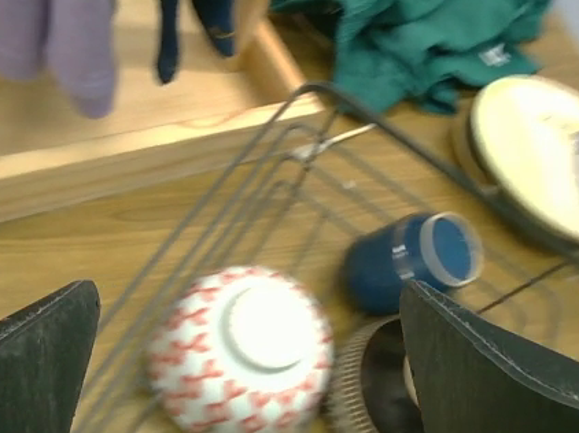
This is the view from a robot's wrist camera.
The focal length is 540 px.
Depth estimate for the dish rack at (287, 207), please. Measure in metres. 0.453 metres
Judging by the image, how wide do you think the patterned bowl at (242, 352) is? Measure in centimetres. 10.2 centimetres
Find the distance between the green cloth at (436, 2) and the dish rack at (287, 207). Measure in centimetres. 28.9 centimetres
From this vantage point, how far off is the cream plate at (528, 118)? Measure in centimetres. 54.7 centimetres
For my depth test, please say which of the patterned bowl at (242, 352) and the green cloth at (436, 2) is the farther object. The green cloth
